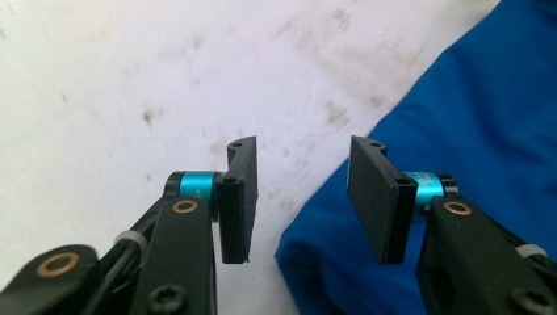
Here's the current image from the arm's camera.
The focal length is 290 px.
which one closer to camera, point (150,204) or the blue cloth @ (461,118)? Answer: point (150,204)
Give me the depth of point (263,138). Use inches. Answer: 6.7 inches
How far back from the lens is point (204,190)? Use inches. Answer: 3.0 inches
